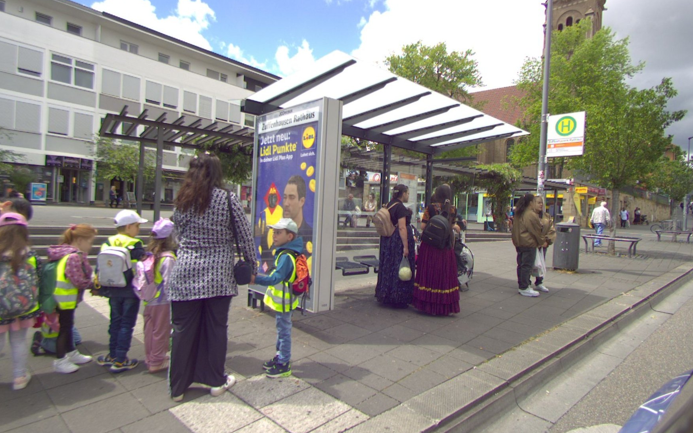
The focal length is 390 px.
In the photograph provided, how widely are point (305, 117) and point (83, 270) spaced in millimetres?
2345

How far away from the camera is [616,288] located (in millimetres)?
6945

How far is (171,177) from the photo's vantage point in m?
31.5

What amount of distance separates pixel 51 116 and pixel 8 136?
2.70m

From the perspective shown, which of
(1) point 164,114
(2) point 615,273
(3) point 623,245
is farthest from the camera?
(3) point 623,245

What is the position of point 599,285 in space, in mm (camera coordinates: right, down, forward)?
(4487, 1179, 7110)

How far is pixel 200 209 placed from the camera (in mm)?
2618

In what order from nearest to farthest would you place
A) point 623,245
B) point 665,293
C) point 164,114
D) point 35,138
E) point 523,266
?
point 523,266, point 665,293, point 164,114, point 623,245, point 35,138

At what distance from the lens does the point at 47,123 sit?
2519cm

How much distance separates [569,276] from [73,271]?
8158mm

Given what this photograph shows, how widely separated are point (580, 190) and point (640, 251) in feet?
64.2

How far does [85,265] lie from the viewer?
2.96 m

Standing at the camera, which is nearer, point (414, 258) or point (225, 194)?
point (225, 194)

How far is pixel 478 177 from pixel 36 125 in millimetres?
27044

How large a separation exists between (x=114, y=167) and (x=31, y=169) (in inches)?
217

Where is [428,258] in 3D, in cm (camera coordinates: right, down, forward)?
(101, 50, 490)

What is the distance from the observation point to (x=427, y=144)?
23.2 feet

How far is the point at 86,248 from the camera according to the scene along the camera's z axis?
309 centimetres

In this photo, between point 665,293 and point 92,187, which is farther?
point 92,187

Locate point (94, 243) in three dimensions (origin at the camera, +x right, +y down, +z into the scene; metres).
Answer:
(-2.02, 0.21, 3.11)

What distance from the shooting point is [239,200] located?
258cm

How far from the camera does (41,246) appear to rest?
8.90ft

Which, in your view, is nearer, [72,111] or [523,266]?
[523,266]
